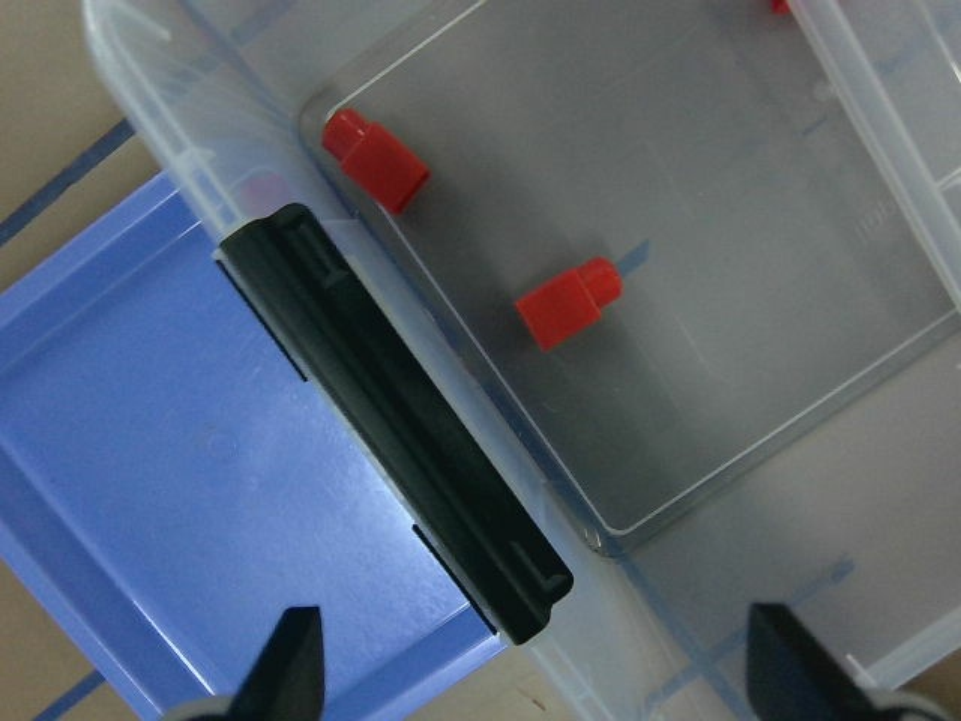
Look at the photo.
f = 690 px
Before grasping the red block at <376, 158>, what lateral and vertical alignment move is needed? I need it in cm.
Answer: left 7.0, up 14.3
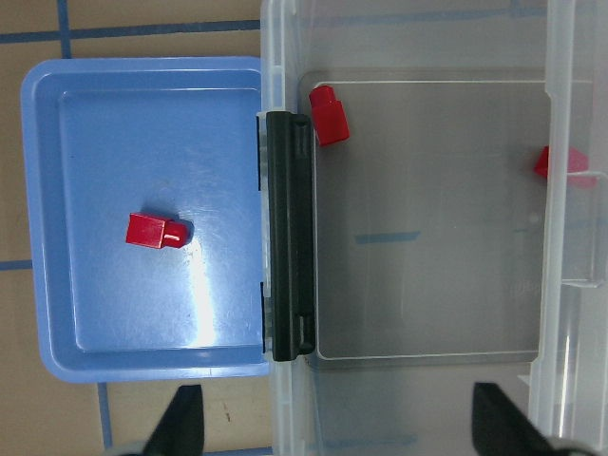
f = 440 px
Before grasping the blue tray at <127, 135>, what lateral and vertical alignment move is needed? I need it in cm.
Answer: left 20.4, up 12.5
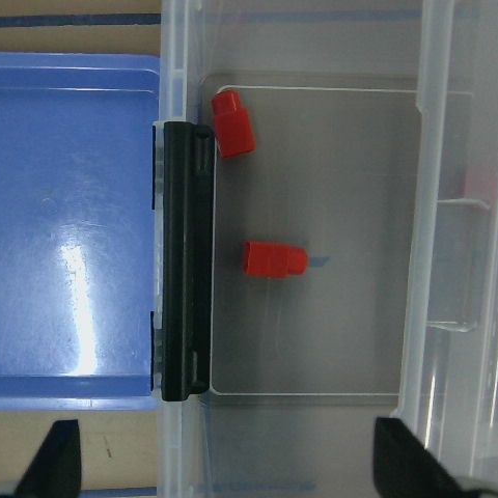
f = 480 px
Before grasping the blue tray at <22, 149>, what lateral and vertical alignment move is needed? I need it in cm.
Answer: left 17.7, up 12.2
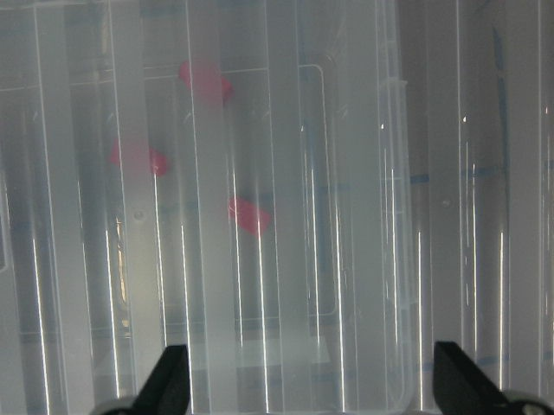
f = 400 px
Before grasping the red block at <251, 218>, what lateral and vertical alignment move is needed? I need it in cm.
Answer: left 3.4, up 3.5
